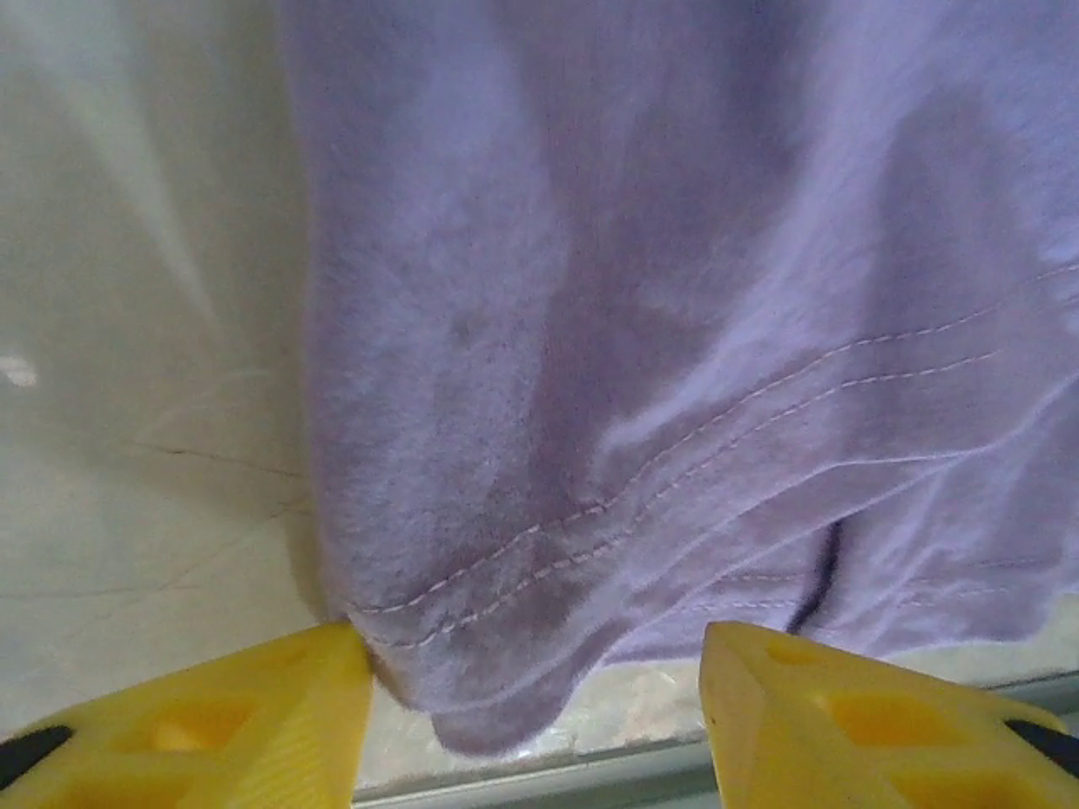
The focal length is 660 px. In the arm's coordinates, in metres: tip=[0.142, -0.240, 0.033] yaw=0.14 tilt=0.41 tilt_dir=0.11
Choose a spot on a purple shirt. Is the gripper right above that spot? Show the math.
Purple shirt: at (675, 336)
Going straight down, the gripper lands at: (532, 651)
Gap right in the image ≈ 0.021 m
Gap up in the image ≈ 0.043 m
Image right, in the arm's axes = (cos(yaw), sin(yaw)) = (cos(0.14), sin(0.14)) = (0.990, 0.140)
Image up, in the arm's axes = (-sin(yaw), cos(yaw)) = (-0.140, 0.990)
Move = gap right × image right + gap up × image up = 0.021 × (0.990, 0.140) + 0.043 × (-0.140, 0.990) = (0.015, 0.046) m
New position = tip + move = (0.142, -0.240) + (0.015, 0.046) = (0.157, -0.194) m
Distance to move = √(0.015² + 0.046²) = 0.048 m
Lined up (within 0.02 m)? 0.048 ≥ 0.02, so no
